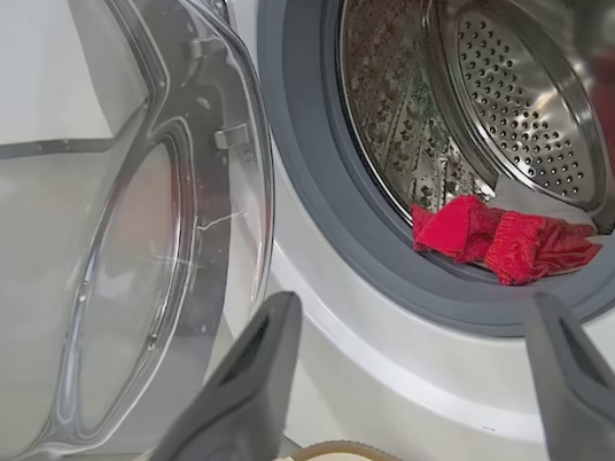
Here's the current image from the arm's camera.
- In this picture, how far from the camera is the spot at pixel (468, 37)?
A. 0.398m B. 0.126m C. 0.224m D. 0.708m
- D.
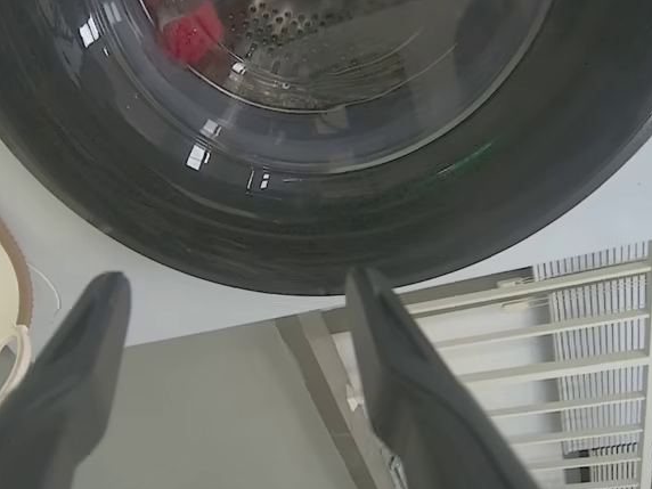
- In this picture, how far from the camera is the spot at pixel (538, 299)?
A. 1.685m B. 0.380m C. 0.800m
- A.
